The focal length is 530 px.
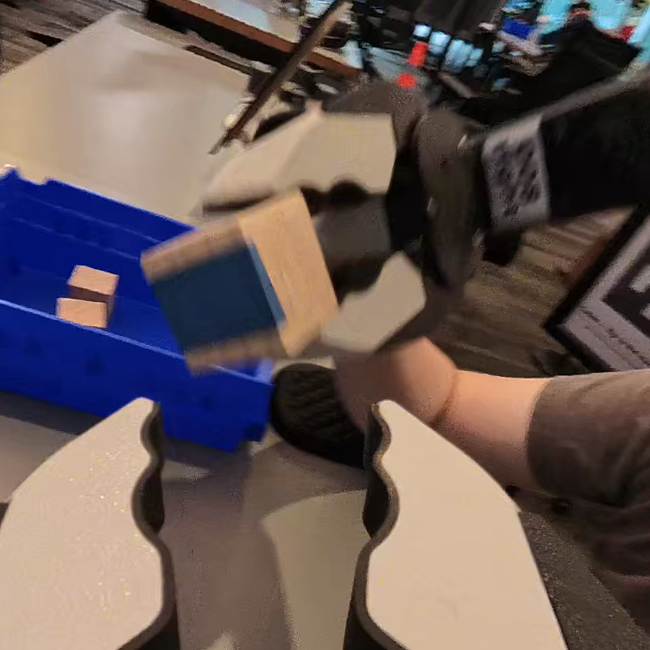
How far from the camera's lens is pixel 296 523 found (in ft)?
1.432

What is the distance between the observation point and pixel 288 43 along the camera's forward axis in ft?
6.123

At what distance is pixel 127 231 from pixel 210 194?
431 millimetres

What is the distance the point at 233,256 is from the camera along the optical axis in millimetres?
146

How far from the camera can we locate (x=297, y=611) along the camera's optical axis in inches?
14.48

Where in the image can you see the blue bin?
(75, 326)

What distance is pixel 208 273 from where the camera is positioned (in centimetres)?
14.9

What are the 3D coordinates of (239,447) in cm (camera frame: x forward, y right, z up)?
(48.3, -8.4, -11.9)

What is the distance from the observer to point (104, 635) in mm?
59

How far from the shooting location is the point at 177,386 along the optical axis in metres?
0.419

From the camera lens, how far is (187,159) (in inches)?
42.02

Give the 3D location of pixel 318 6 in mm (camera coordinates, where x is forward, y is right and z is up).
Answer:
(2499, -66, 1230)

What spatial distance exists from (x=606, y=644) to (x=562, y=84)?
2.445 m
